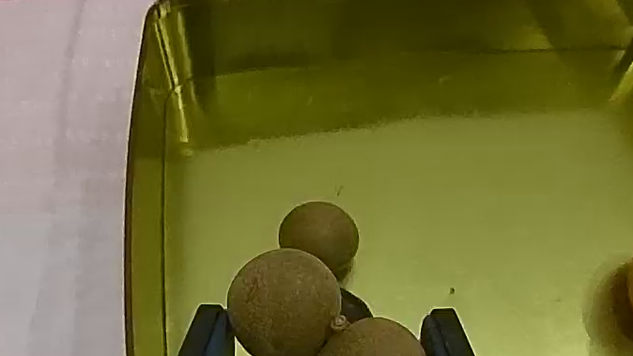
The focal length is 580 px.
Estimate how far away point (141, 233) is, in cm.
16.0
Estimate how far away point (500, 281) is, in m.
0.196
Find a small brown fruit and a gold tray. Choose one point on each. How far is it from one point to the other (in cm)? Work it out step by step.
Small brown fruit: at (282, 297), depth ≈ 10.9 cm
Gold tray: at (506, 131), depth ≈ 23.1 cm
Gap across the image ≈ 9.3 cm
Depth gap = 23.1 − 10.9 = 12.2 cm
Total distance = √(gap across the image² + depth gap²) = √(9.3² + 12.2²) = 15.3 cm
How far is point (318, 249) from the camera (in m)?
0.180
